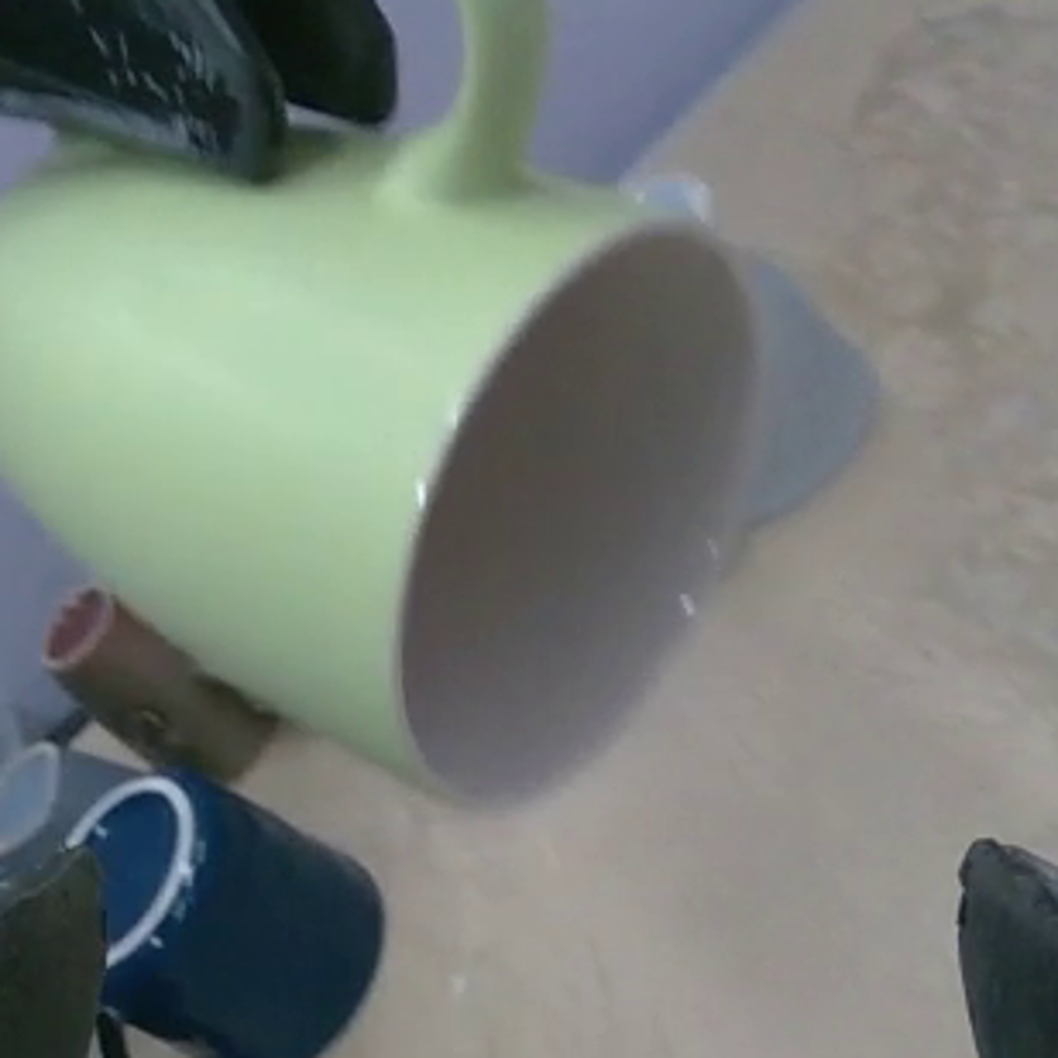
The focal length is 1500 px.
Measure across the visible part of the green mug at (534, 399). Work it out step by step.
Physical size: about 8.7 cm
Opposite edges: (190, 165), (730, 532)
Size in the image = sqrt((730 - 190)^2 + (532 - 165)^2) = 653 px
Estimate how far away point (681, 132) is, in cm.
67.3
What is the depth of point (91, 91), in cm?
18.8
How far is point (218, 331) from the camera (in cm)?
17.5
